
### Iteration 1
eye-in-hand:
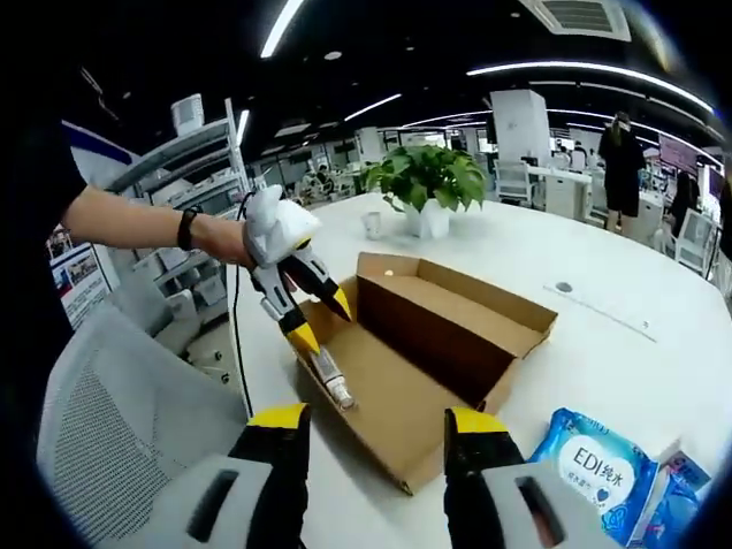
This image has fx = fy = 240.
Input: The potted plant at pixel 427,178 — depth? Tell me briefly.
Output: I'd say 24.7 inches.
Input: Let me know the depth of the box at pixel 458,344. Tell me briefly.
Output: Maybe 10.2 inches.
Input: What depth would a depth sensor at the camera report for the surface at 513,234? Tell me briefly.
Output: About 26.5 inches.
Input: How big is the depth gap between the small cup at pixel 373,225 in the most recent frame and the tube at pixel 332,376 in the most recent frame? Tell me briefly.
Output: Close to 20.8 inches.
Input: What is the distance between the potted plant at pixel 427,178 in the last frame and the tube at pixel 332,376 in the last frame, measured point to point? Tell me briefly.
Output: Roughly 22.2 inches.

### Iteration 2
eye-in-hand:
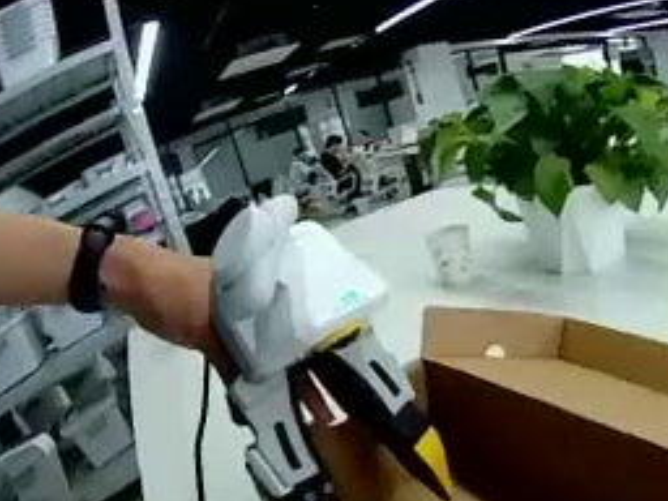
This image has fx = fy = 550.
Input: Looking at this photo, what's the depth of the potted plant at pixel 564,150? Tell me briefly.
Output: The potted plant at pixel 564,150 sits about 25.1 inches away.

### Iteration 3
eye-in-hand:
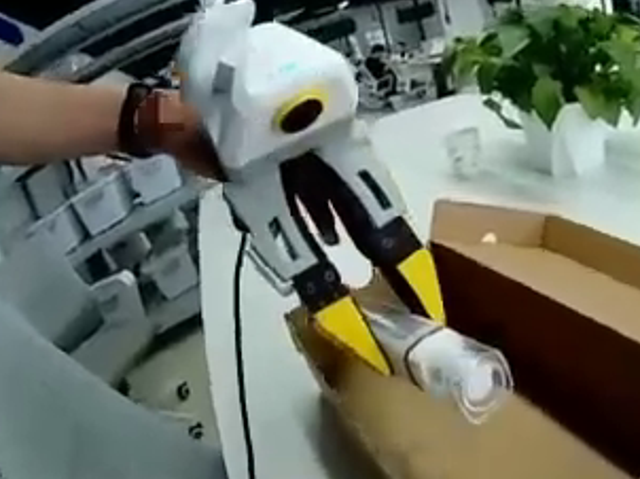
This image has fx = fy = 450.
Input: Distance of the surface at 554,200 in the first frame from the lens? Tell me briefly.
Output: It's 88.3 inches away.

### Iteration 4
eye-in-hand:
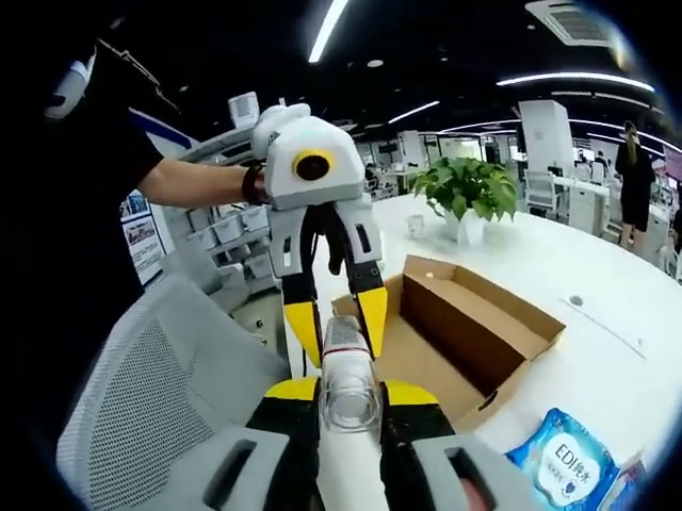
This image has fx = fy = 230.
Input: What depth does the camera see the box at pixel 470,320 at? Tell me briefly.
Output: It's about 11.0 inches away.
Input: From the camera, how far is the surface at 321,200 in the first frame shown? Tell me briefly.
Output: Its depth is about 213.8 inches.
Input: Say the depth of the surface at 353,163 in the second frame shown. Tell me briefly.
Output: Roughly 235.1 inches from the viewpoint.
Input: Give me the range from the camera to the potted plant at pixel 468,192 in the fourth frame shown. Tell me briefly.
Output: It's about 23.2 inches away.
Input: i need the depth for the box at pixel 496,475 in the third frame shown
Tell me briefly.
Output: 9.9 inches, roughly.
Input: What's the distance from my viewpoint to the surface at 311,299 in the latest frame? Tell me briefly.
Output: Its depth is about 6.1 inches.
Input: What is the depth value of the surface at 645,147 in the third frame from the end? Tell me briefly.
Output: Maybe 23.2 inches.
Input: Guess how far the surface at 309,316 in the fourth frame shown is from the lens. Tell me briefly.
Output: Somewhere near 5.9 inches.
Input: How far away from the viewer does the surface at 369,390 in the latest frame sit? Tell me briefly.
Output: It's 3.4 inches away.
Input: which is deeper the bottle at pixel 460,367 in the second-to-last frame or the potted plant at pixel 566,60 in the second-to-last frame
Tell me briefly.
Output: The potted plant is deeper.
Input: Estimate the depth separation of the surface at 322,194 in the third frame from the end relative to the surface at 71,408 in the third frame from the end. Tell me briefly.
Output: Close to 138.3 inches.
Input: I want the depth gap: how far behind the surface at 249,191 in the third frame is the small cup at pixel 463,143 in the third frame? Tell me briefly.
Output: I'd say 21.7 inches.
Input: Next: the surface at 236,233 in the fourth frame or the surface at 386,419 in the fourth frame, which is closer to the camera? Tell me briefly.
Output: The surface at 386,419 in the fourth frame, it seems.
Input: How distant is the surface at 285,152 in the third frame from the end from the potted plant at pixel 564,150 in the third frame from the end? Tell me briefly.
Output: Just about 243.8 inches.
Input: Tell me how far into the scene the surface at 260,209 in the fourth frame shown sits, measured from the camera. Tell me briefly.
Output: It's about 83.2 inches away.
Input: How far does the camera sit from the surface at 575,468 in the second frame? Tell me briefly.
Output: Roughly 10.7 inches.
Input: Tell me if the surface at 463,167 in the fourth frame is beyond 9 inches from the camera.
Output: yes
